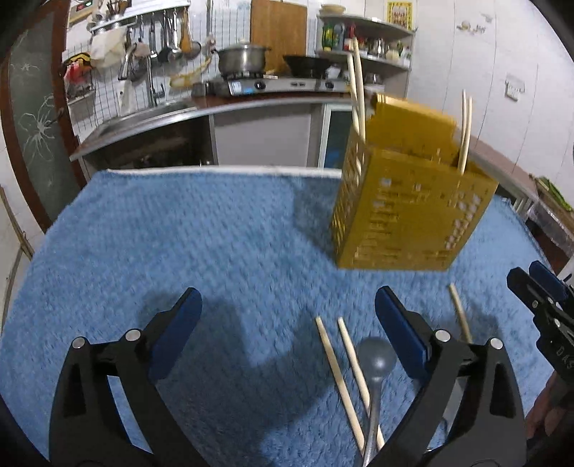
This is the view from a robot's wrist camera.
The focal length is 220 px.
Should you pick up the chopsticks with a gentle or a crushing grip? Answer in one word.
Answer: Gentle
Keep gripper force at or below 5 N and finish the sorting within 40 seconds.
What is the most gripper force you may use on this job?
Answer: You may use at most 5 N of gripper force.
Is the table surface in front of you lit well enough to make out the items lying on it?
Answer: Yes, the lighting is bright enough to see the items on the table clearly.
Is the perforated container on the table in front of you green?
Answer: No, it's yellow.
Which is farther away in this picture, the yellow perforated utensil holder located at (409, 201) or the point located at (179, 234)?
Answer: The point located at (179, 234)
